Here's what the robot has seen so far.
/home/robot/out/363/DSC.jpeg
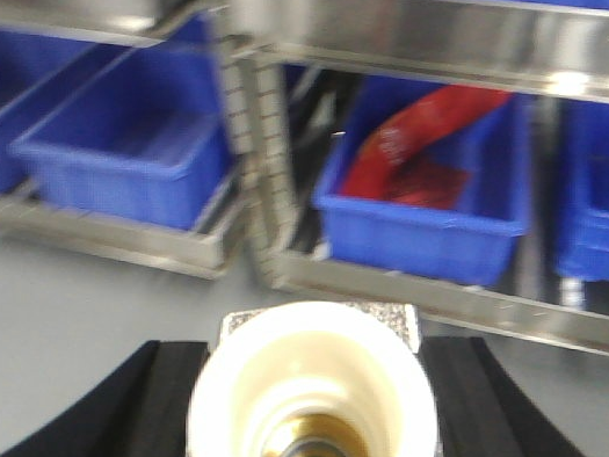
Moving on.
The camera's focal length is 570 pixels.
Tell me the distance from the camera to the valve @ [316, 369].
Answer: approximately 11.7 centimetres
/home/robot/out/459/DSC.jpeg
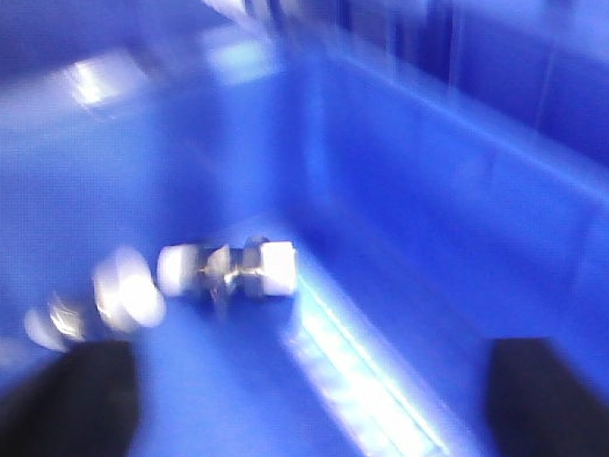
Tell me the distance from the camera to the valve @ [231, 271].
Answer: approximately 44.1 centimetres
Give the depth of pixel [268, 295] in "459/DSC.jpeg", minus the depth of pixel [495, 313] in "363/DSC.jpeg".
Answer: -63.3 centimetres
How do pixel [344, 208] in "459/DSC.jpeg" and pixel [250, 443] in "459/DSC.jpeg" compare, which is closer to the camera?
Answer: pixel [250, 443] in "459/DSC.jpeg"
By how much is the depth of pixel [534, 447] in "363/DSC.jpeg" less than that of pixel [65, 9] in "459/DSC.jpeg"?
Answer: 70.4 centimetres
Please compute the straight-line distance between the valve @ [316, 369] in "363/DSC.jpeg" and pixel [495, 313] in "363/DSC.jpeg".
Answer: approximately 103.1 centimetres
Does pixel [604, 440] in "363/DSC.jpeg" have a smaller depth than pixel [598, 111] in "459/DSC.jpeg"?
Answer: no
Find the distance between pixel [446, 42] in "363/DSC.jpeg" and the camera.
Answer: approximately 66.1 centimetres
